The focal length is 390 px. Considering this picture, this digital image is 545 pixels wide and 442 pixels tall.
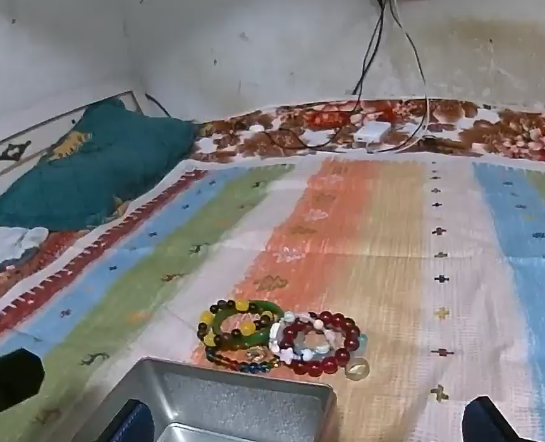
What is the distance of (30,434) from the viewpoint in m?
0.267

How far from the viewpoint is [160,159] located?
996 millimetres

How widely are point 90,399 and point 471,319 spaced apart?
36.9 cm

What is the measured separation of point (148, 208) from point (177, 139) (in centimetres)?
37.7

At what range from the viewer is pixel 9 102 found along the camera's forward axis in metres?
0.919

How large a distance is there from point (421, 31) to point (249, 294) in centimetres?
97.0

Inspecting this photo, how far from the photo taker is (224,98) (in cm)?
132.1

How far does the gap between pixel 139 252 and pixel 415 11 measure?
0.984 meters

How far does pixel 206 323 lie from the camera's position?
1.249 feet

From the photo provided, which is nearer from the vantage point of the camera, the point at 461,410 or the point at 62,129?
the point at 461,410

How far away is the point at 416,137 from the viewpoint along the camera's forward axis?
91.9cm

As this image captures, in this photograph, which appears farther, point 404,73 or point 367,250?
point 404,73

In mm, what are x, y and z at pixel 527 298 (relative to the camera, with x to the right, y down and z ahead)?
(263, 70, 335)

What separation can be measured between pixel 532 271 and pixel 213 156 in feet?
2.791

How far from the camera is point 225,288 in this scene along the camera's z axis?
1.488ft

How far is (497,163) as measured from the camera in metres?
0.742

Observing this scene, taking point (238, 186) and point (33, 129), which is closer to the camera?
point (238, 186)

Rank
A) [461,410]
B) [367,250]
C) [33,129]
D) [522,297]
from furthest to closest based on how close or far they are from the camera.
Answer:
1. [33,129]
2. [367,250]
3. [522,297]
4. [461,410]

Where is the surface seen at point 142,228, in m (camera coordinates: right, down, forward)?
(-0.239, 0.007, 0.691)

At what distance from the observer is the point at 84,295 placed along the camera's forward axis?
502mm

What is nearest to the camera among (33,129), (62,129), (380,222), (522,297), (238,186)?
(522,297)

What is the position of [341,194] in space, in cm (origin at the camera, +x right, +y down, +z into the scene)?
(11.6, -4.7, 66.3)

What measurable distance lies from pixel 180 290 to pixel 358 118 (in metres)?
0.827
